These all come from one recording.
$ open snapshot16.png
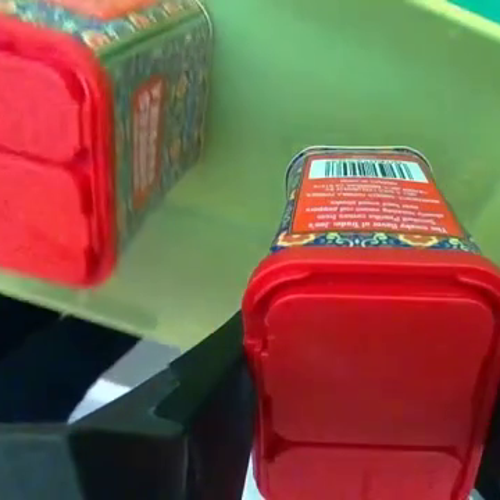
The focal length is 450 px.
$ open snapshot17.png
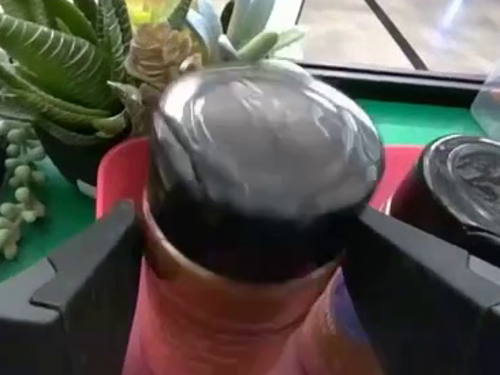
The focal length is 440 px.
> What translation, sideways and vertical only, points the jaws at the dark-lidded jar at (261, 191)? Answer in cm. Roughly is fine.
right 0, up 2
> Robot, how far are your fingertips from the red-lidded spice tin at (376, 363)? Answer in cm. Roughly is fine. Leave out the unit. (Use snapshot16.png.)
3
